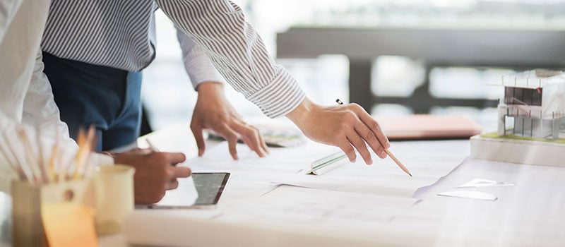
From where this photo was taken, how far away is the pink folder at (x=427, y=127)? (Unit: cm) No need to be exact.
214 centimeters

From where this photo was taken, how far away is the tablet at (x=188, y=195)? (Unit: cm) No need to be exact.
152 centimeters

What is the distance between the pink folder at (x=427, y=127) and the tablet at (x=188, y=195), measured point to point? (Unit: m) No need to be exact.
0.78 meters

